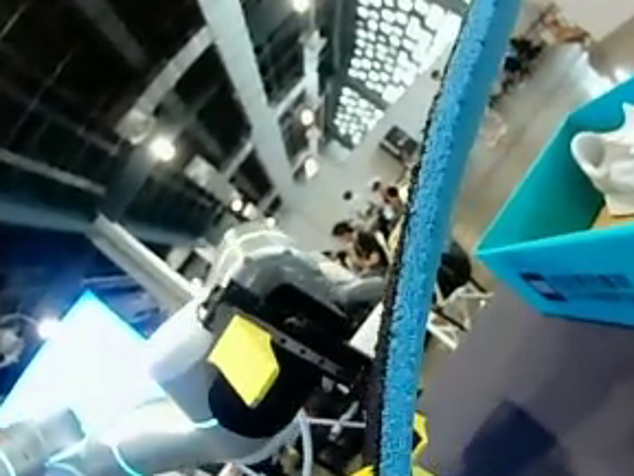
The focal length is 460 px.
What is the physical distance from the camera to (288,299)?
0.294 m

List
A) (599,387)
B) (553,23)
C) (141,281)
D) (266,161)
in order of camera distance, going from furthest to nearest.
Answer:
(266,161) > (141,281) > (553,23) > (599,387)

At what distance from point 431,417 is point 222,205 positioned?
302.98 inches

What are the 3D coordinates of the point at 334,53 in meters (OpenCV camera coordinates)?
(0.224, -3.453, 8.180)

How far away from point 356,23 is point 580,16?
4.000 meters

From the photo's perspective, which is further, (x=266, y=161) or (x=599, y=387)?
(x=266, y=161)

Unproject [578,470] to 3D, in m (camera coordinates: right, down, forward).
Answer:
(0.236, 0.211, 0.335)

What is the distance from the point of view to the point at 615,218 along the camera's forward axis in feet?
1.857

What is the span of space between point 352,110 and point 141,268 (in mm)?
4443

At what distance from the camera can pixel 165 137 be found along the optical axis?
719.2 centimetres

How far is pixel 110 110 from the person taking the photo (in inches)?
236.97

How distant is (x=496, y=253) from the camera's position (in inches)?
21.14

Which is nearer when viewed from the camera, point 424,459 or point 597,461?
point 597,461

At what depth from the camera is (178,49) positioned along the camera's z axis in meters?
6.216

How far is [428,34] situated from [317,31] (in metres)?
2.138

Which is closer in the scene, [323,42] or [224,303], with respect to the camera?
[224,303]

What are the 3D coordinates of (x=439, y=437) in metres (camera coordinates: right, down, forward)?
(0.181, 0.301, 0.634)

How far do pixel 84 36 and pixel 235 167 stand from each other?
392.6 centimetres

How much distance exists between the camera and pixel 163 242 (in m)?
7.890

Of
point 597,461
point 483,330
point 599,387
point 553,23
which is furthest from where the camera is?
point 553,23

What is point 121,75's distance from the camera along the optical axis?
5741mm

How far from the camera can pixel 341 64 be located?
8160 mm
